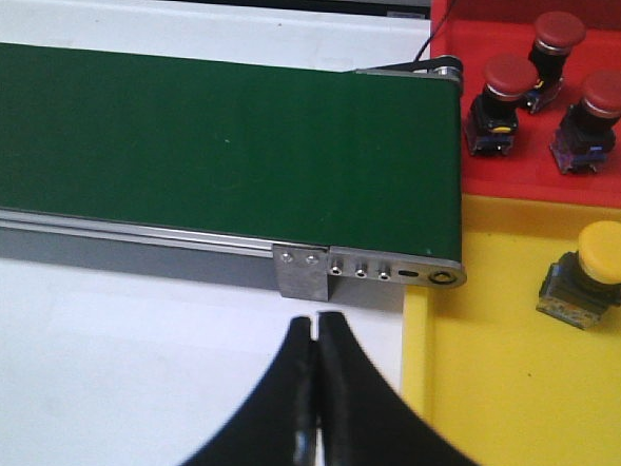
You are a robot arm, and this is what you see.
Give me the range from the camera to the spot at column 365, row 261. 30.5 cm.
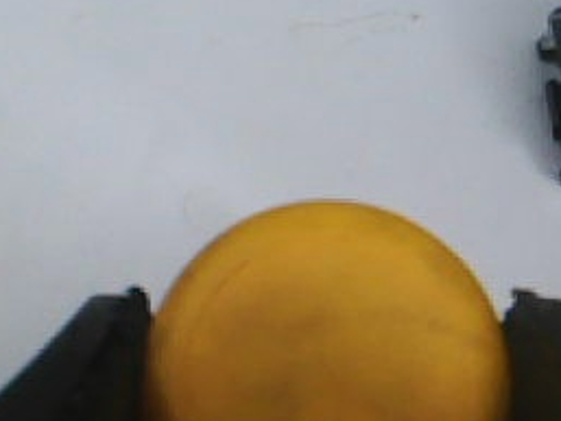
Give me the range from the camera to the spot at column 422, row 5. 20.0 cm.
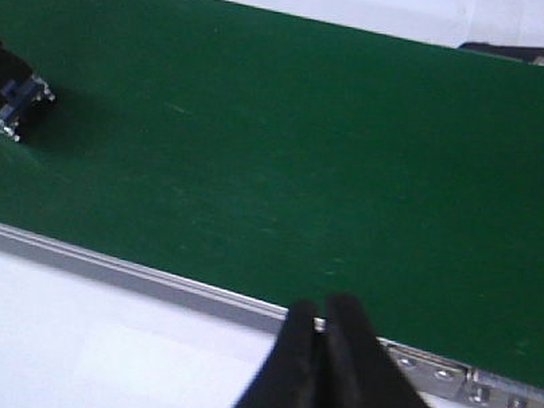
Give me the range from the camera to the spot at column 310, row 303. 11.2 cm.
